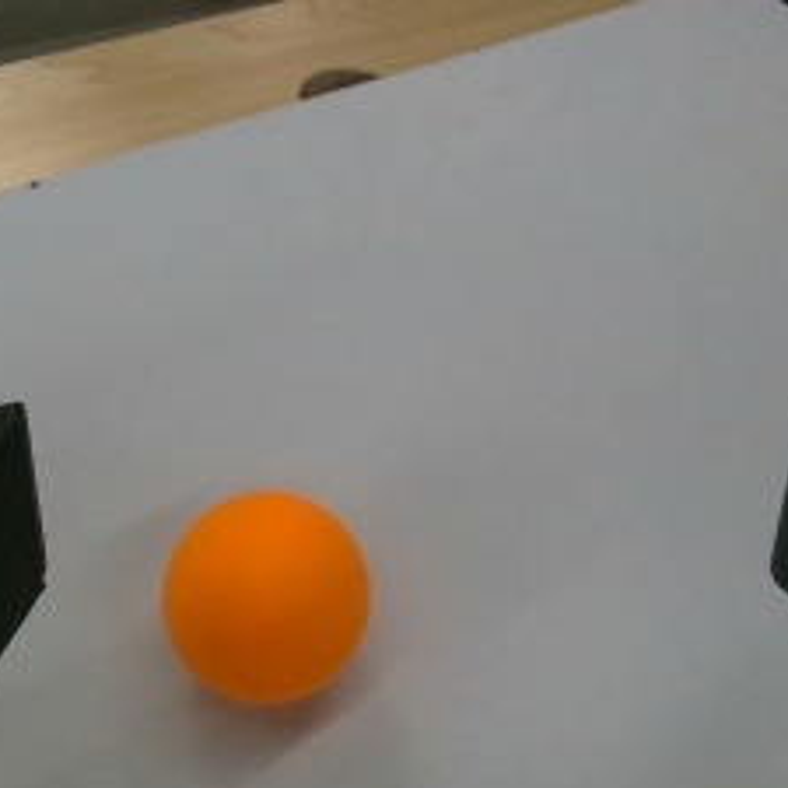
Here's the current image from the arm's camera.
The camera sees the orange ball at a depth of 138 mm.
The width of the orange ball is 38 mm.
